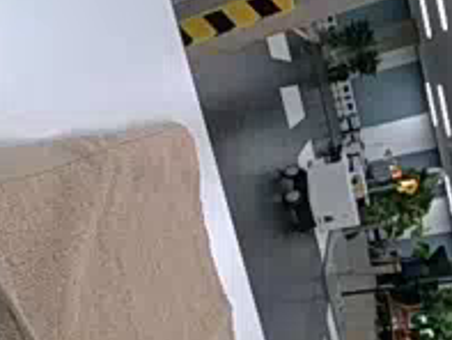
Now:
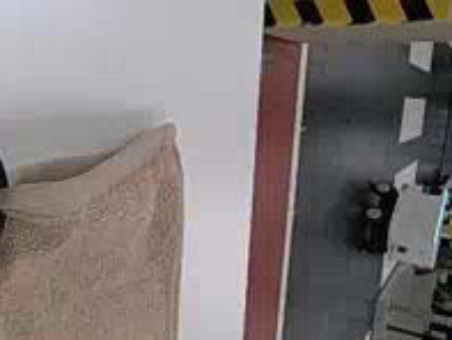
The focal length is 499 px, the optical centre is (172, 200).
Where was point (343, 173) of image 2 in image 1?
[254, 169]
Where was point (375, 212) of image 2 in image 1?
[293, 195]
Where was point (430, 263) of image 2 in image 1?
[355, 222]
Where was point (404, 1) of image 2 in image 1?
[253, 3]
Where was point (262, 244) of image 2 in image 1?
hidden
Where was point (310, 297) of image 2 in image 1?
[268, 289]
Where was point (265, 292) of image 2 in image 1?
hidden
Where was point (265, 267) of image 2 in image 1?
hidden
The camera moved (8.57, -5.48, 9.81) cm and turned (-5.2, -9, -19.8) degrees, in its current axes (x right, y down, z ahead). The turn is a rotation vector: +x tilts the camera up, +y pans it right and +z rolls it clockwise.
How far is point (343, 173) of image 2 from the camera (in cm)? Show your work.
In image 1: (254, 169)
Lens distortion: small
With the camera's turn undone = (254, 169) rotated by (5.2, 9, 19.8) degrees = (351, 167)
Parallax in x = 351 - 343 = 8 px, too small to triangulate
Depth ≈ 401.4 cm
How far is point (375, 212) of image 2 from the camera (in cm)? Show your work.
In image 1: (293, 195)
Lens distortion: small
With the camera's turn undone = (293, 195) rotated by (5.2, 9, 19.8) degrees = (381, 206)
Parallax in x = 381 - 375 = 6 px, too small to triangulate
Depth ≈ 470.5 cm
